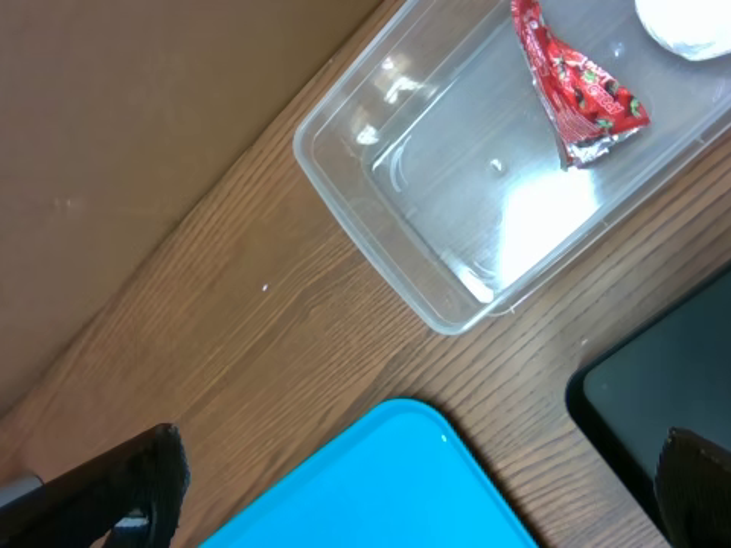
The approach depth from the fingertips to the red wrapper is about 30.4 cm.
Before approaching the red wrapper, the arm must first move 12.8 cm to the right and 2.8 cm up.
